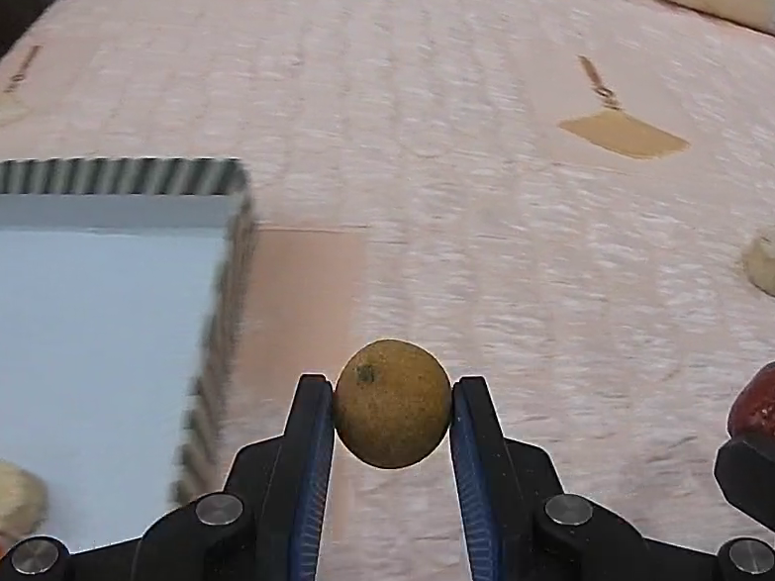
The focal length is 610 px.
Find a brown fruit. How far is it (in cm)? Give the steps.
Pixel: (393, 390)
Edge pixels: (392, 339), (392, 468)
Size in pixels = 468 − 339 = 129 px
True size ≈ 2.5 cm
Depth = focal length × true size ÷ size in pixels = 610 × 2.5 ÷ 129 = 11.8 cm
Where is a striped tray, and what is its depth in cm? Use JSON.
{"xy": [178, 220], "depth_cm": 25.0}
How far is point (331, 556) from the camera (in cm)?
16.9
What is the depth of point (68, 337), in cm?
21.7
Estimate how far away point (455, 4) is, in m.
0.418
